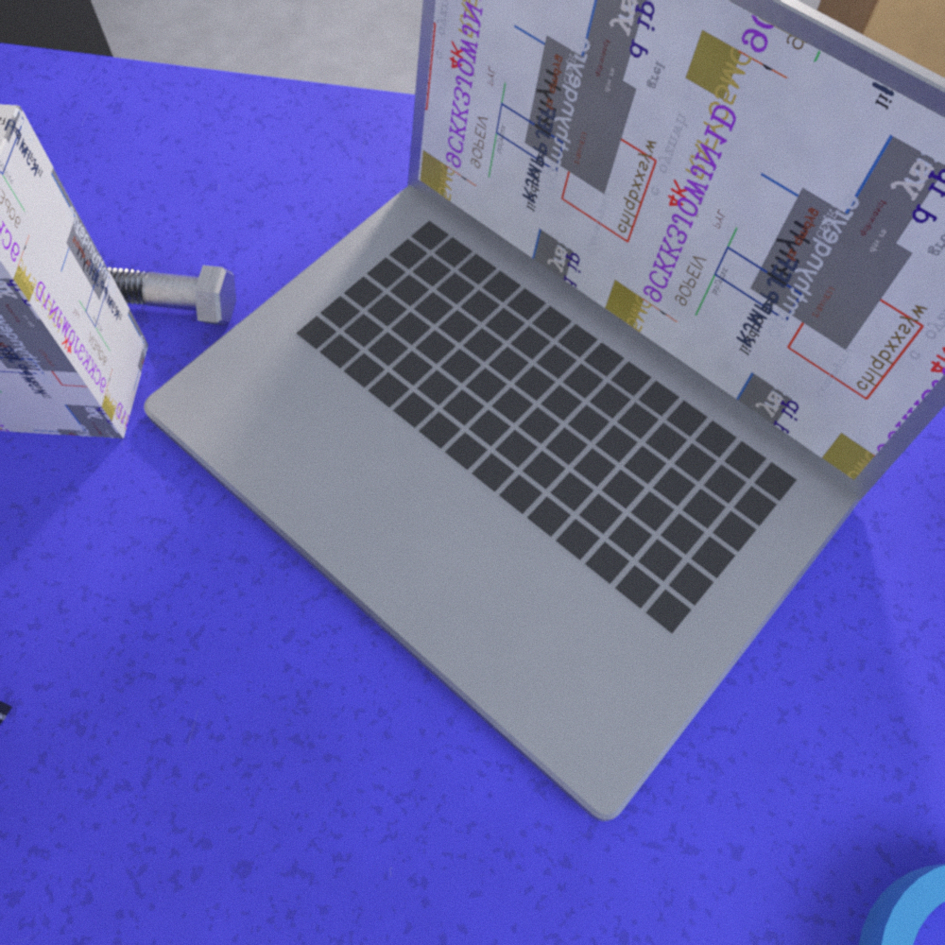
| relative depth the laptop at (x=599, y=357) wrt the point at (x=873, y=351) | 94mm |
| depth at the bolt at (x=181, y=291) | 519mm |
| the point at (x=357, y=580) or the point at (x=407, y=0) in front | the point at (x=357, y=580) |
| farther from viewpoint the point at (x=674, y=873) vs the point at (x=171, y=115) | the point at (x=171, y=115) |
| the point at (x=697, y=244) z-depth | 451mm |
